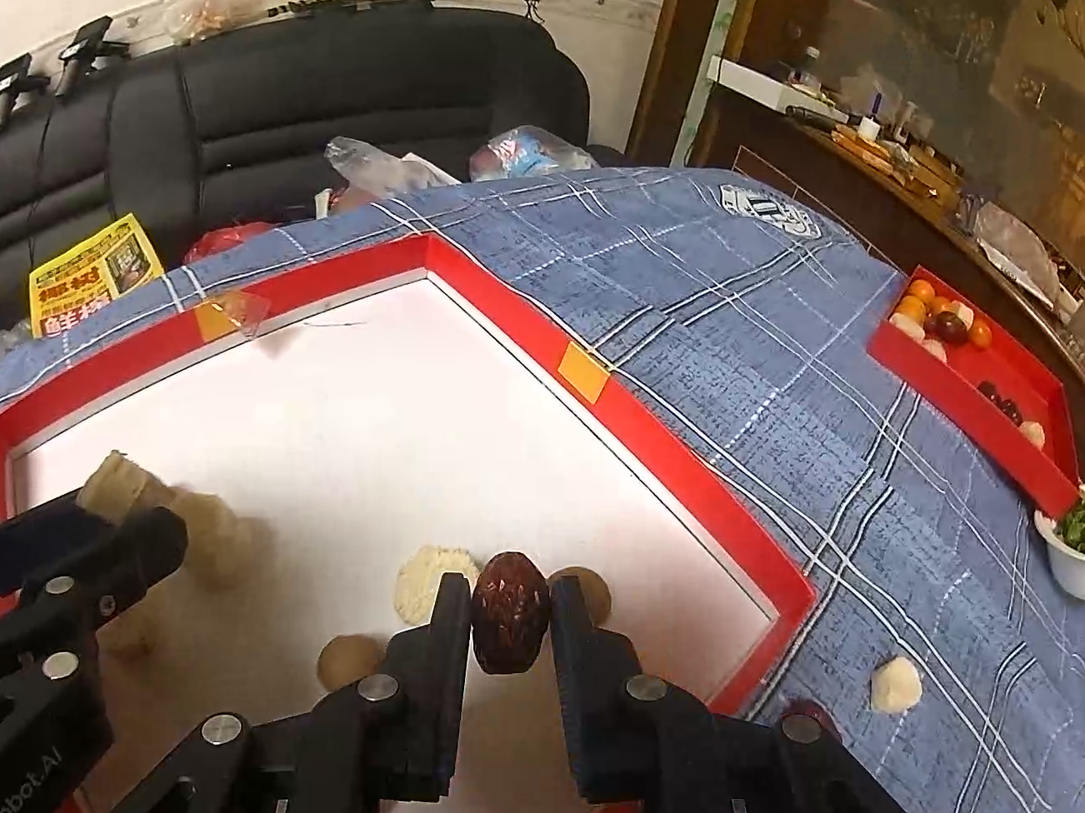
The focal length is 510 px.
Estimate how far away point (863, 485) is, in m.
0.225
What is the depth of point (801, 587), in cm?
16.6
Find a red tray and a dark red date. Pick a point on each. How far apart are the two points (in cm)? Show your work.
Red tray: at (690, 474), depth: about 19.4 cm
Dark red date: at (511, 611), depth: about 11.5 cm
Gap in the image plane: about 7.8 cm
Depth gap = 19.4 - 11.5 = 7.9 cm
Distance = sqrt(gap in the image plane^2 + depth gap^2) = sqrt(7.8^2 + 7.9^2) = 11.1 cm
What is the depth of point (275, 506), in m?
0.179
